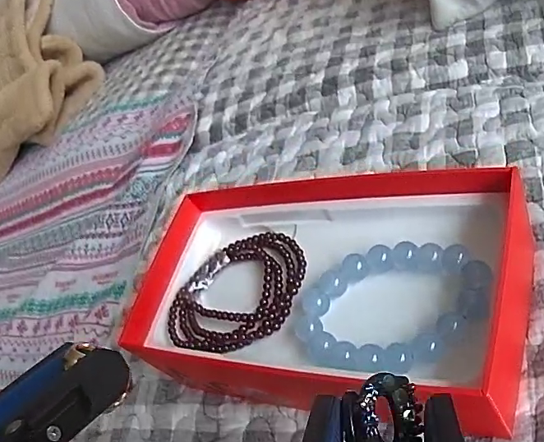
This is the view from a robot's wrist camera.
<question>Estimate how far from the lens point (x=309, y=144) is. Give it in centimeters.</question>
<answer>Looks like 35.2 cm.</answer>
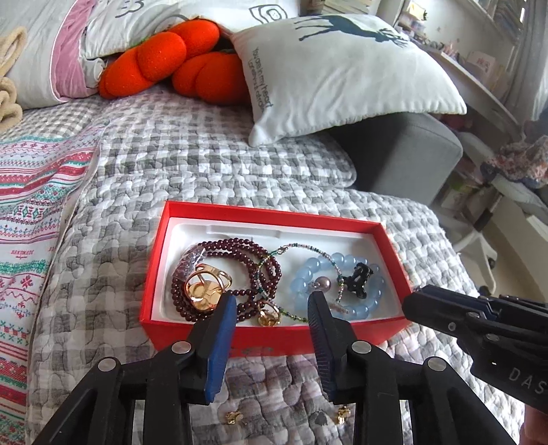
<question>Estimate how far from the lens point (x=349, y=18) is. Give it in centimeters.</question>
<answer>Looks like 39.0 cm.</answer>
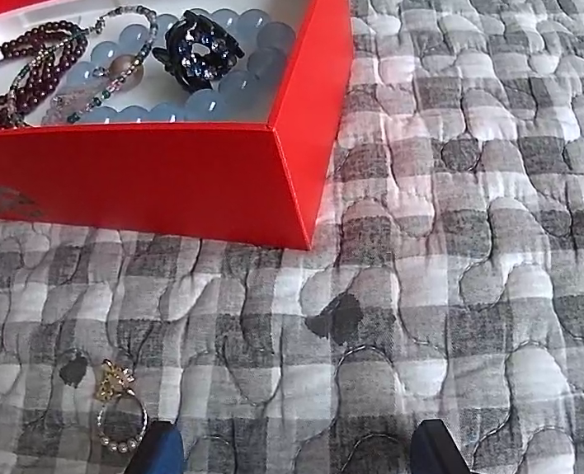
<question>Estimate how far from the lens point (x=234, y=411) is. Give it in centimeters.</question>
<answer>Looks like 13.6 cm.</answer>
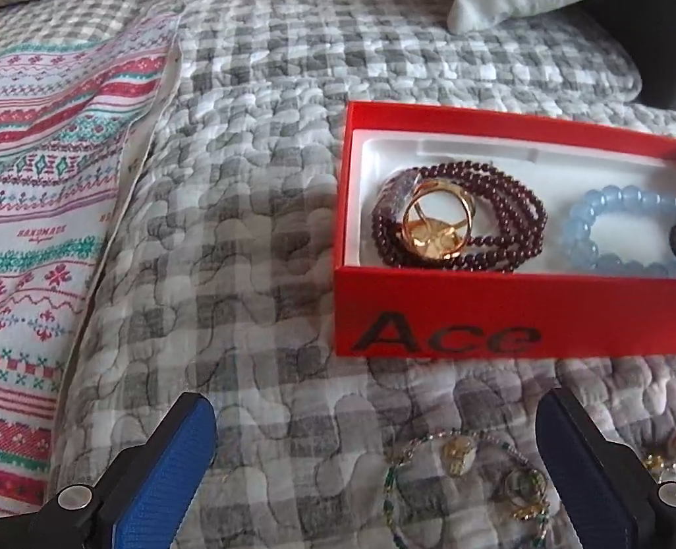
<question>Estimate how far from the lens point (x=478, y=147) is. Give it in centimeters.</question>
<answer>Looks like 21.0 cm.</answer>
